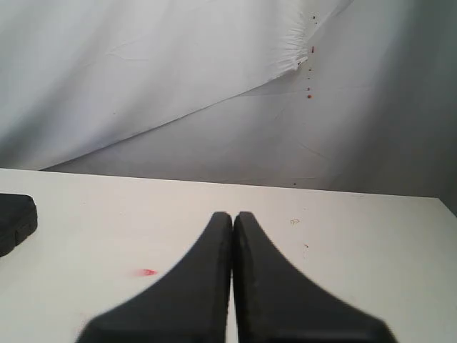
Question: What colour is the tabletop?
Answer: The tabletop is white.

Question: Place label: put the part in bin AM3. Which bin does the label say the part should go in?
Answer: Bin AM3

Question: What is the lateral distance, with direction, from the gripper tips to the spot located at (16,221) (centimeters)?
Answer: Left by 27.7 centimetres

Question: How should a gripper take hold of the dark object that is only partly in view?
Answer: Move the camera to see all of it first, then close the jaws gently around its sides.

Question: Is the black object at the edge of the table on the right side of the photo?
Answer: No, it's on the left.

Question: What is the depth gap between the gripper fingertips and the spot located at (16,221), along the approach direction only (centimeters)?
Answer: Roughly 31.2 centimetres

